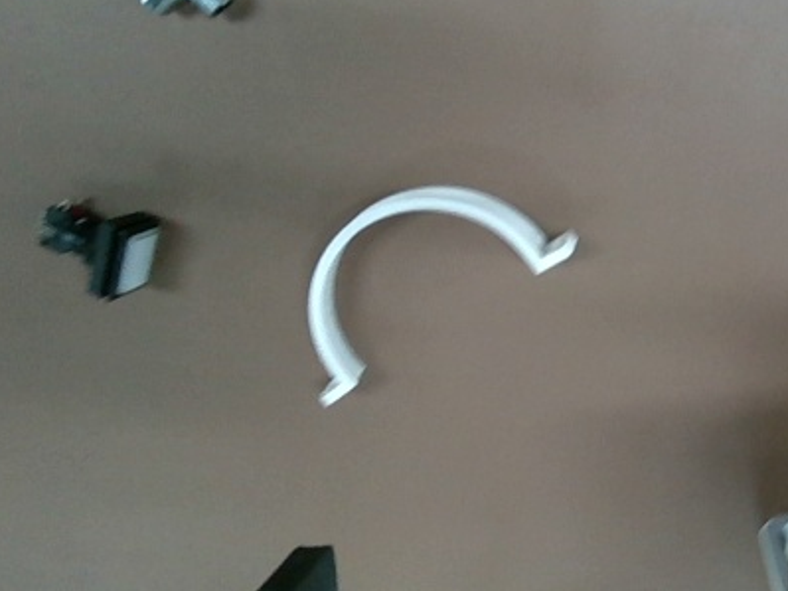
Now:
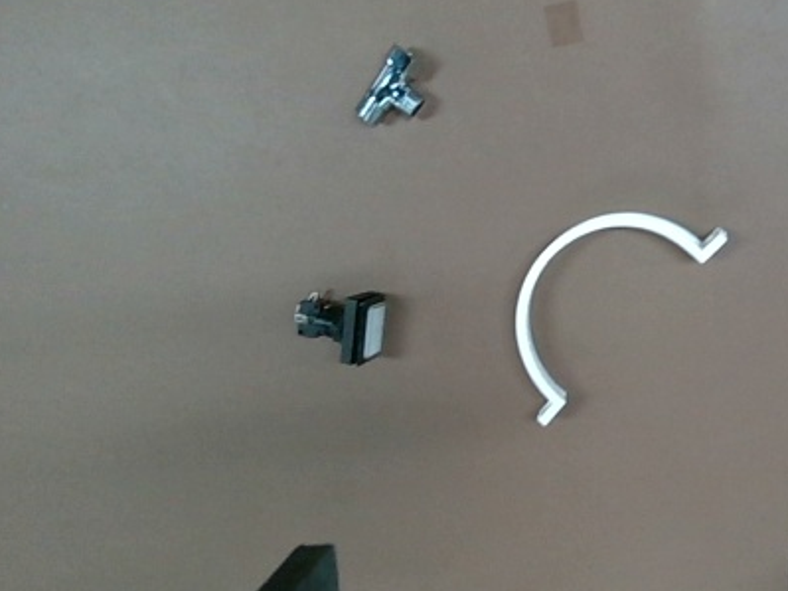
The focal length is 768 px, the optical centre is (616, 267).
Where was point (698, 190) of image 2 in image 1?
[554, 185]
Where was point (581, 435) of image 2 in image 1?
[369, 422]
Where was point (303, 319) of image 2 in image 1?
[47, 230]
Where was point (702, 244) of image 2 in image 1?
[544, 250]
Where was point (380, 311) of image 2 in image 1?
[149, 240]
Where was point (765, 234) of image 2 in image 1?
[620, 250]
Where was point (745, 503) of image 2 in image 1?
[537, 515]
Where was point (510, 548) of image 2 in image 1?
[273, 513]
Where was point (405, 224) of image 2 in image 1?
[193, 143]
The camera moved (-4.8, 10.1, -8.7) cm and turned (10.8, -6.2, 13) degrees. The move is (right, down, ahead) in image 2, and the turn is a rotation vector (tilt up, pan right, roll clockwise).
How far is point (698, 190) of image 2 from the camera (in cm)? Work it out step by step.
In image 1: (554, 185)
Lens distortion: small
With the camera's turn undone = (554, 185) rotated by (-10.8, 6.2, -13) degrees = (636, 336)
Shift in y = 336 - 190 = 146 px
Pixels from centre = 336 - 267 = 69 px
Depth = (focal length × move down - pixels from centre × move ahead) / shift = (768 × 10.1 - 69 × (-8.7)) / 146 = (7756.8 - (-600.3)) / 146 = 8357.1 / 146 = 57.2 cm
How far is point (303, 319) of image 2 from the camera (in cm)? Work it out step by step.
In image 1: (47, 230)
Lens distortion: small
With the camera's turn undone = (47, 230) rotated by (-10.8, 6.2, -13) degrees = (177, 487)
Shift in y = 487 - 319 = 168 px
Pixels from centre = 487 - 267 = 220 px
Depth = (focal length × move down - pixels from centre × move ahead) / shift = (768 × 10.1 - 220 × (-8.7)) / 168 = (7756.8 - (-1914)) / 168 = 9670.8 / 168 = 57.6 cm
